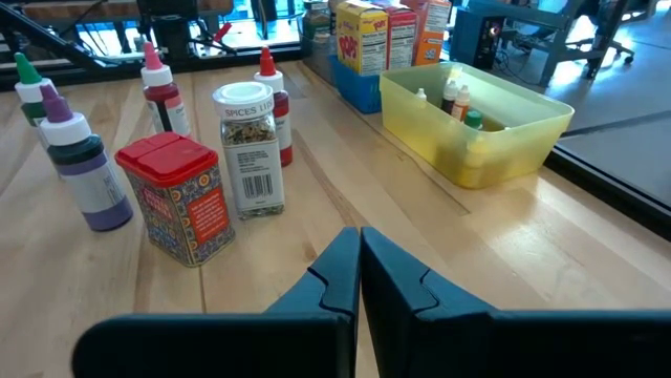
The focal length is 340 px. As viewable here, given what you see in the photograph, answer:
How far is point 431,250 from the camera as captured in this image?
27.0 cm

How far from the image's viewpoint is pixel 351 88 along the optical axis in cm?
48.4

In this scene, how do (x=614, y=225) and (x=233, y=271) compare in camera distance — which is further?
(x=614, y=225)

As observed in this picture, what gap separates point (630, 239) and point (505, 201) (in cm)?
9.7

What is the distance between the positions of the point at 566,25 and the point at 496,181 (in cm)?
289.3

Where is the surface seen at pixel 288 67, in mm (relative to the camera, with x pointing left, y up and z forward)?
(85, 231, 650)

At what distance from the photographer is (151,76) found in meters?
0.335

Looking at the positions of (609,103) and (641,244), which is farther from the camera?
(609,103)

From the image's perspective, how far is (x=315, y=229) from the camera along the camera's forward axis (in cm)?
29.1

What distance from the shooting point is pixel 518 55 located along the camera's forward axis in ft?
9.871

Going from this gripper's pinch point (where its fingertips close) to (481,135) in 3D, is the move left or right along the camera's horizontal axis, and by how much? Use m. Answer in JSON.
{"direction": "right", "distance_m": 0.119}

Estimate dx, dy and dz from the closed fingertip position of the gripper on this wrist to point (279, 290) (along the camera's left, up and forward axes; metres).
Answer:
(0.049, -0.052, 0.131)

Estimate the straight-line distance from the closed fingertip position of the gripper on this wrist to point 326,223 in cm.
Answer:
18.9

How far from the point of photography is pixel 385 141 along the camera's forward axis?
41.6 cm

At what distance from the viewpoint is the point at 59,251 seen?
270mm

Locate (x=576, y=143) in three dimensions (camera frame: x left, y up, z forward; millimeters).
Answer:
(-1503, 284, 2098)

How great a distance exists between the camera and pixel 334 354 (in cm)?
3.5

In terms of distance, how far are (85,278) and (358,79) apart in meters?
0.364

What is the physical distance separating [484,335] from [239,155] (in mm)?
243

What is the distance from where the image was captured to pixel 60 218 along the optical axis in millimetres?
302

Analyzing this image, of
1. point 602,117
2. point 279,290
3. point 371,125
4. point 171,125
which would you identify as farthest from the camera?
point 602,117

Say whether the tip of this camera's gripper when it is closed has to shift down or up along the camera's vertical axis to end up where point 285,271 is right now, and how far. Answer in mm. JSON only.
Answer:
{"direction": "down", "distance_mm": 42}

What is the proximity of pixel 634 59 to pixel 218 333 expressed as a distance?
4615mm

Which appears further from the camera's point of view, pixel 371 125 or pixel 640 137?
pixel 640 137

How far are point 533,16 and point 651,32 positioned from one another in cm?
188.4

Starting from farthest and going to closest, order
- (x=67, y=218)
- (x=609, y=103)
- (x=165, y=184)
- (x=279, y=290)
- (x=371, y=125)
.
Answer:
(x=609, y=103), (x=371, y=125), (x=67, y=218), (x=279, y=290), (x=165, y=184)

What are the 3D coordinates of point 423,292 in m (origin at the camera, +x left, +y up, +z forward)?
(-0.017, -0.020, 0.066)
